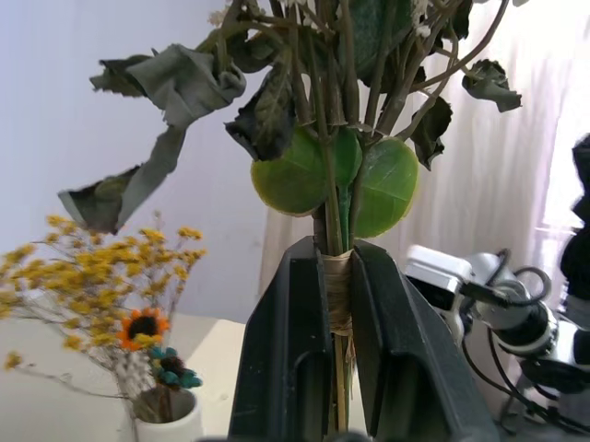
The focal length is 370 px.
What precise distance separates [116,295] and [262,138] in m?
0.250

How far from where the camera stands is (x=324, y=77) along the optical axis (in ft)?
0.275

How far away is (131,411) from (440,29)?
0.320 m

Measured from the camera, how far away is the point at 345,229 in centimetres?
9.1

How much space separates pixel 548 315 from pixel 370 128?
41.3 centimetres

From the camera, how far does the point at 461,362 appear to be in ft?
0.206

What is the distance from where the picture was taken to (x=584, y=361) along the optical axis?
38.5 centimetres

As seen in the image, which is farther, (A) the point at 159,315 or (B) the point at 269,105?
(A) the point at 159,315

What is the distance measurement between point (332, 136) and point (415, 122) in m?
0.042

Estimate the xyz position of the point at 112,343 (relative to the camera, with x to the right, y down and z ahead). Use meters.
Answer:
(-0.134, 0.088, 0.263)

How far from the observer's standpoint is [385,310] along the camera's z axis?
0.068 m

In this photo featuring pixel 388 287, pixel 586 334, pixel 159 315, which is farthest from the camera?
pixel 586 334

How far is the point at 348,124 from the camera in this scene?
0.086 meters

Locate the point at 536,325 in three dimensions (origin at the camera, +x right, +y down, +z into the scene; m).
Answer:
(0.259, 0.110, 0.385)

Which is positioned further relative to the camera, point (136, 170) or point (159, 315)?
point (159, 315)

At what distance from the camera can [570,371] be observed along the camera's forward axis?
392 millimetres

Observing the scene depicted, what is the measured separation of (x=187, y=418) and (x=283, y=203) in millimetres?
264

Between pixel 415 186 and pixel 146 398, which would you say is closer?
pixel 415 186

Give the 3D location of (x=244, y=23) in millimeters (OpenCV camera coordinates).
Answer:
(-12, -47, 84)

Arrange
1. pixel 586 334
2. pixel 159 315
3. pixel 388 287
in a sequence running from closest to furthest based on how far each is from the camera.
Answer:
pixel 388 287 → pixel 159 315 → pixel 586 334

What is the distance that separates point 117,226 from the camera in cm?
9.0

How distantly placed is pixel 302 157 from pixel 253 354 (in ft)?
0.154

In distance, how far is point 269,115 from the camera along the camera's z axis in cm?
8.0
